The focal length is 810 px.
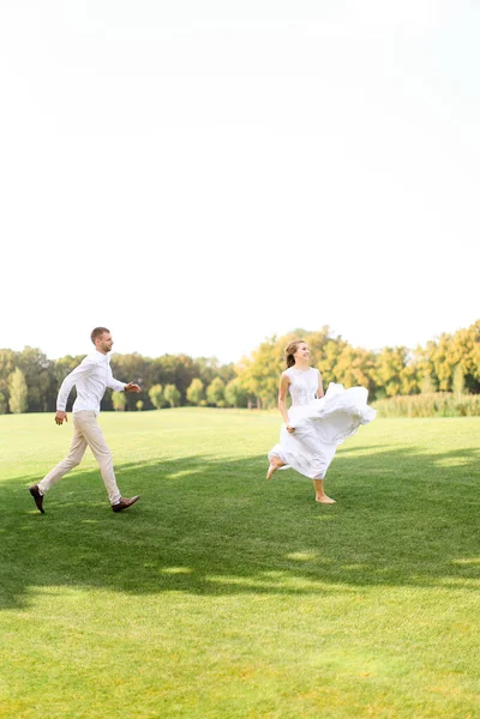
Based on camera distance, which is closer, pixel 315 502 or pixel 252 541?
pixel 252 541

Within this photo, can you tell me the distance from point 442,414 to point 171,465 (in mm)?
15397

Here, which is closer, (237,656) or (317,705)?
(317,705)

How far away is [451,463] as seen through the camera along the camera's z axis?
13.2m

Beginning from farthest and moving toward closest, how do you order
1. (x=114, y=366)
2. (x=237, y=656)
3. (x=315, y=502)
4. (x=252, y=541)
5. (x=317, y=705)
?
(x=114, y=366), (x=315, y=502), (x=252, y=541), (x=237, y=656), (x=317, y=705)

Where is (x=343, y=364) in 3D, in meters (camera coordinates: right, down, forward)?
(9.49, 0.49, 74.38)

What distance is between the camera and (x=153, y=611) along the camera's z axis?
6.91 m

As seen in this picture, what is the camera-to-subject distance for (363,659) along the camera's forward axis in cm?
559

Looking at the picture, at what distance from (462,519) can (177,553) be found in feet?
11.3

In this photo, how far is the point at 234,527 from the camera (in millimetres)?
9914

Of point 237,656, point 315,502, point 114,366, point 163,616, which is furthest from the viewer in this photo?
point 114,366

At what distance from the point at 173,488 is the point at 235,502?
5.42 ft

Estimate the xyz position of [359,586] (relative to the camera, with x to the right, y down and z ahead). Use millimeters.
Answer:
(1078, 2053, 7348)

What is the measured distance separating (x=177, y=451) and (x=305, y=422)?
6322 millimetres

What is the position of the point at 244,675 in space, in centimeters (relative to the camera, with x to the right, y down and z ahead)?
(3, 208, 536)

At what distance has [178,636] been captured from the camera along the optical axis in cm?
622

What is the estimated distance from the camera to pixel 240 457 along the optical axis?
15242 mm

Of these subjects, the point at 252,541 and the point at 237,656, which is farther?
the point at 252,541

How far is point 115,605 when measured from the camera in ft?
23.3

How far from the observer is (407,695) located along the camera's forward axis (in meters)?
4.95

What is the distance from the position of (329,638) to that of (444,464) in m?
7.50

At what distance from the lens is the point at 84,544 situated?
9516mm

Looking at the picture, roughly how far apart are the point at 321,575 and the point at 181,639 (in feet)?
6.62
